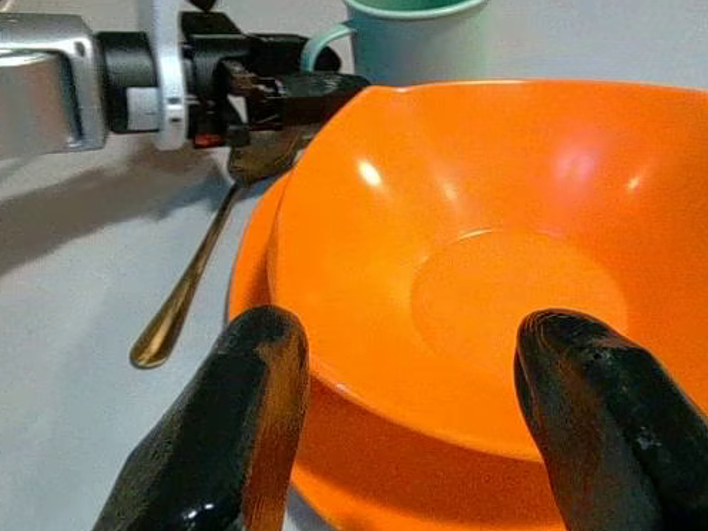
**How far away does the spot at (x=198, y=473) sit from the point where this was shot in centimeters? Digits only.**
6.0

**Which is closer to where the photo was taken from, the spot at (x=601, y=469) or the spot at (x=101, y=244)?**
spot at (x=601, y=469)

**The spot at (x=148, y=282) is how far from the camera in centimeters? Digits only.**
28.0

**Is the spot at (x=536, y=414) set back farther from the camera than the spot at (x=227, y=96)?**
no

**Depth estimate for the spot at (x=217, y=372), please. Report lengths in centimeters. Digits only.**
7.3

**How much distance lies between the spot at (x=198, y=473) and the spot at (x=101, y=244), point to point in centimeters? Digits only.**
27.0

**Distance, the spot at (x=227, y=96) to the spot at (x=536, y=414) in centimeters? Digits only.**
22.9

